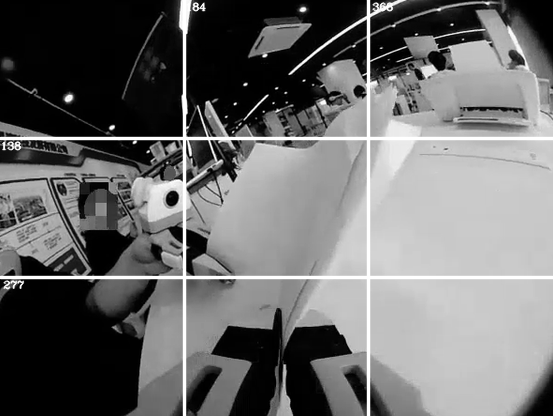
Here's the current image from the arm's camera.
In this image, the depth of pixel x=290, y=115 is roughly 5122 mm.
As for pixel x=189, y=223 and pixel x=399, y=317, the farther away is pixel x=189, y=223.
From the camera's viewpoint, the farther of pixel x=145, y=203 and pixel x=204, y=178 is pixel x=204, y=178.
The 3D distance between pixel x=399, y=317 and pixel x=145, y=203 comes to 300 mm.
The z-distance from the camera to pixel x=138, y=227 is 243 mm.
